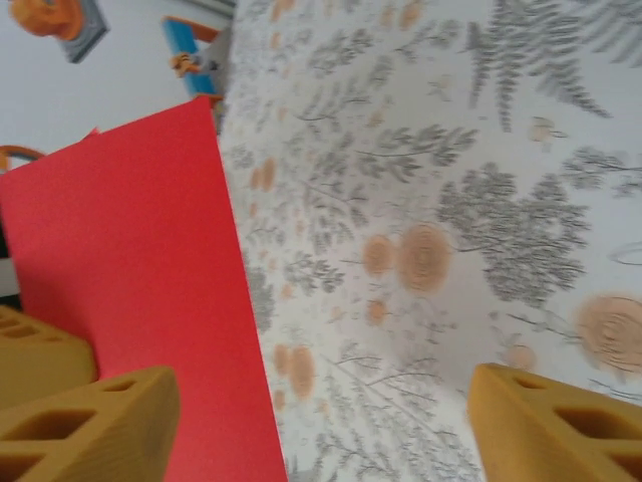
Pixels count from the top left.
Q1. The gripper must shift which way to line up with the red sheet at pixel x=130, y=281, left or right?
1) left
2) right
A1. 1)

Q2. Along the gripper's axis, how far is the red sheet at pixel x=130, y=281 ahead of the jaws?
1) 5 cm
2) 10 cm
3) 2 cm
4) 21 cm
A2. 1)

